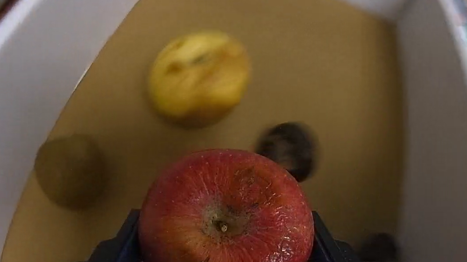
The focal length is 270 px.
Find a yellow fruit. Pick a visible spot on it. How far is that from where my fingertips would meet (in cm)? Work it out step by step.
Where the fingertips would meet: at (222, 214), depth ≈ 13.1 cm
Yellow fruit: at (200, 75), depth ≈ 15.8 cm
Forward = object depth - fingertip depth = 15.8 - 13.1 = 2.7 cm
Right of the fingertips ≈ -1.3 cm
Down from the fingertips ≈ -7.5 cm
Straight-line distance = sqrt(forward^2 + right^2 + down^2) = sqrt(2.7^2 + (-1.3)^2 + (-7.5)^2) = 8.1 cm
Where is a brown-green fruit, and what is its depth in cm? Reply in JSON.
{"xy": [69, 165], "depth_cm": 13.8}
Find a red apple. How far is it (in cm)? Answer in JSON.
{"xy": [225, 227], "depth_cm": 8.5}
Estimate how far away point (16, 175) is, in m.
0.15
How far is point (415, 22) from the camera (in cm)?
23.6
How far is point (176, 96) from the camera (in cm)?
16.0
